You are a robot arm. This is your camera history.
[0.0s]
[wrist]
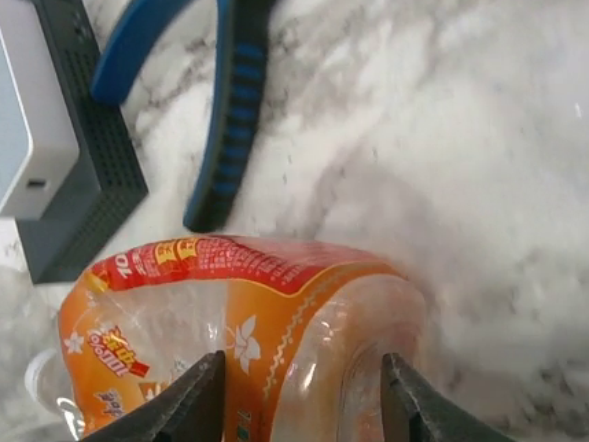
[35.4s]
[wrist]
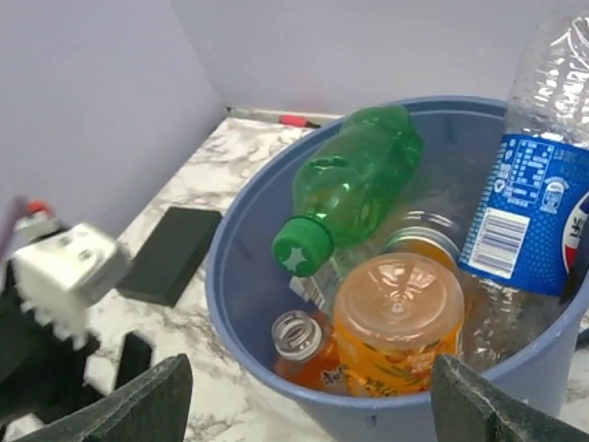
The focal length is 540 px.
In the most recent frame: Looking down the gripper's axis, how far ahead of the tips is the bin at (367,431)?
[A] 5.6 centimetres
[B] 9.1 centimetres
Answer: [A]
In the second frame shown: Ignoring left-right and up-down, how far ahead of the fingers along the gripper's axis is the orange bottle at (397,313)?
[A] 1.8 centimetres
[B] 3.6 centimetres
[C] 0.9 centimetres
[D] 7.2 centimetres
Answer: [D]
